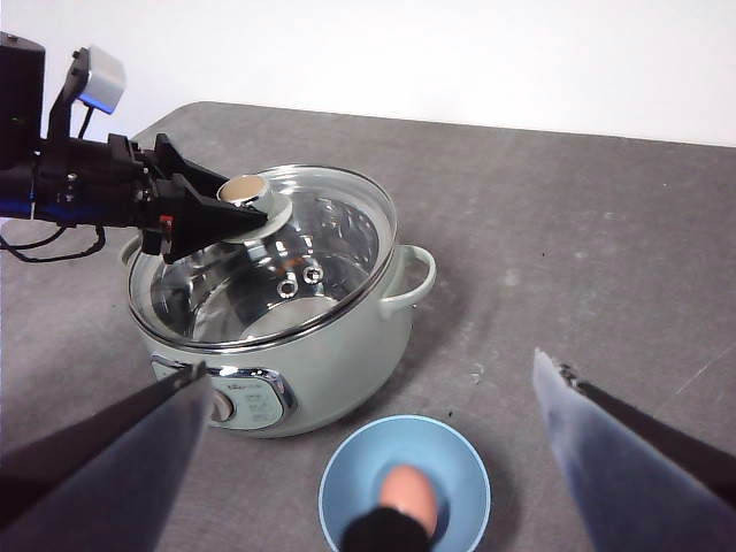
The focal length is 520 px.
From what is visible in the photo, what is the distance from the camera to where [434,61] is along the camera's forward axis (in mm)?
805

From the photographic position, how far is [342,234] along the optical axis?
1.726ft

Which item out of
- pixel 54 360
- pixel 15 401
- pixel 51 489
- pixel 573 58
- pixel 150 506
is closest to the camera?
pixel 51 489

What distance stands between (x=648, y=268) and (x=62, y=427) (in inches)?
24.45

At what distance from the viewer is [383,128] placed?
882 mm

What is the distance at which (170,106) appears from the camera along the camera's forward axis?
1.109 m

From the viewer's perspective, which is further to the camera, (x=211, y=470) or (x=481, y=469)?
(x=211, y=470)

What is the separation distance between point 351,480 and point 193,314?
0.225 m

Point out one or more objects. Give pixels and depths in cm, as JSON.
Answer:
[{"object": "egg", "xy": [408, 493], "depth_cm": 37.6}]

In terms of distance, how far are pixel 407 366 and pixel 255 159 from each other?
0.500 meters

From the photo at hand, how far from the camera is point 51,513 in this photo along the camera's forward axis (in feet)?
0.236

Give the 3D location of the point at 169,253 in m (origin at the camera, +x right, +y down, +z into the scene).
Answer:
(-0.161, -0.016, 0.404)

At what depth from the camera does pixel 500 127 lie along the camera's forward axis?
32.64 inches

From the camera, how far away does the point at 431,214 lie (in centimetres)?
68.5

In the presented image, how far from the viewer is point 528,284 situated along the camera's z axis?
0.570 meters

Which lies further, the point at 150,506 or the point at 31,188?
the point at 31,188

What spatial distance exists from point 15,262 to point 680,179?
0.899 metres

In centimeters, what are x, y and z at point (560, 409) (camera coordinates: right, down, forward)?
(4.1, 3.0, 11.5)
